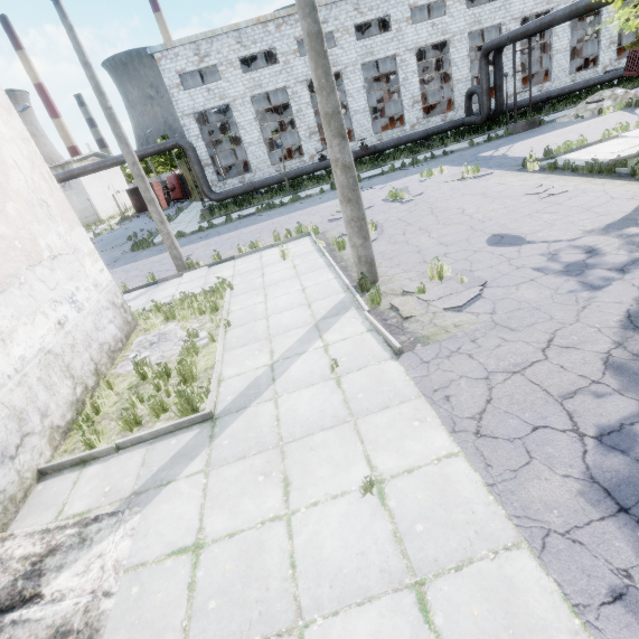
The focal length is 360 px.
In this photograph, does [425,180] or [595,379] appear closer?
[595,379]

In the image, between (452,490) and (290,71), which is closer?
(452,490)

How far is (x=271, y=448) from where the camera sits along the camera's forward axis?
475 cm

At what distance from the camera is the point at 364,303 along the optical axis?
23.8 ft

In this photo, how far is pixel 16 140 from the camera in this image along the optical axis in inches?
292

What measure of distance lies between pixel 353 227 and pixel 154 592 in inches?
261

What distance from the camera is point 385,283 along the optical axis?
8.15 meters

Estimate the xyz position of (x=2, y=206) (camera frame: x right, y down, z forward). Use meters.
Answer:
(-5.70, -2.04, 6.46)

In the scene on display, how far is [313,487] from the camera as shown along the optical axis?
4.06 m

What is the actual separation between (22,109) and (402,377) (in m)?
33.5

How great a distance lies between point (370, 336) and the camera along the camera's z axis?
642 cm

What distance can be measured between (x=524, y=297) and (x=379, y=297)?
8.54 ft

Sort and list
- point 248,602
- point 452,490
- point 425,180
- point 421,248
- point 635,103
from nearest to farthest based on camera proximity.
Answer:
1. point 248,602
2. point 452,490
3. point 421,248
4. point 425,180
5. point 635,103

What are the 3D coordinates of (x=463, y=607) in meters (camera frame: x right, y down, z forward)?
(1.11, 2.20, 2.79)

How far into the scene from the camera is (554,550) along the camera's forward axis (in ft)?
9.64

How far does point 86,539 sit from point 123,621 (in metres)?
1.17

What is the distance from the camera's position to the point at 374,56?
89.6 ft

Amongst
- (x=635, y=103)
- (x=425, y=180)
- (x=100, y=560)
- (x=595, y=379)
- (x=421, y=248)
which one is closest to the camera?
(x=100, y=560)

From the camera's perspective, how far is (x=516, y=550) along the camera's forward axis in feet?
9.88

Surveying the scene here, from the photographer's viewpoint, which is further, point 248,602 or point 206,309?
point 206,309

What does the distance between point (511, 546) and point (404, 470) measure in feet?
3.80

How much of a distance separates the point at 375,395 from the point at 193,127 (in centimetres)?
2927

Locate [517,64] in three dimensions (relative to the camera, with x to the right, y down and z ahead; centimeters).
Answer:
(1659, -2138, 2929)
